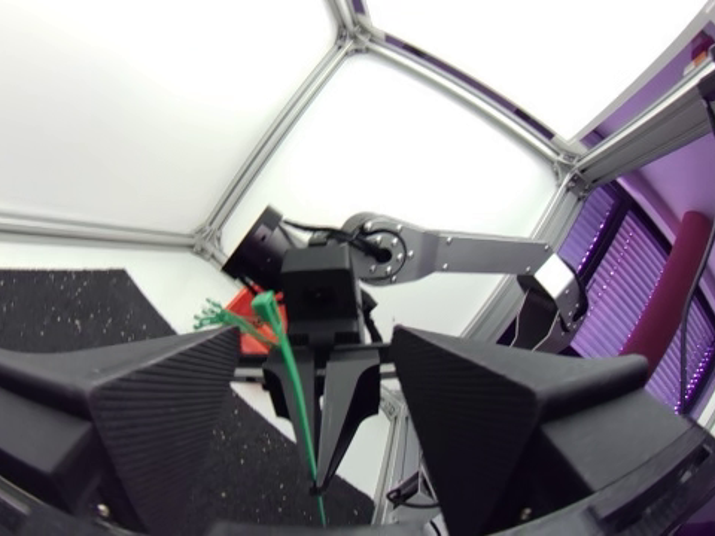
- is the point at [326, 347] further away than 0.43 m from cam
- No.
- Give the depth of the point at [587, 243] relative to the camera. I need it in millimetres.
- 2285 mm.
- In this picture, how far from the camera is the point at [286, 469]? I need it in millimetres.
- 395 mm.
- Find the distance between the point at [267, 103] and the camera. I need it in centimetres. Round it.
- 76 cm.
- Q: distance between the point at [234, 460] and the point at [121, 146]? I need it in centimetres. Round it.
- 55 cm.
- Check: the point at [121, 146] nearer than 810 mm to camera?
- Yes.
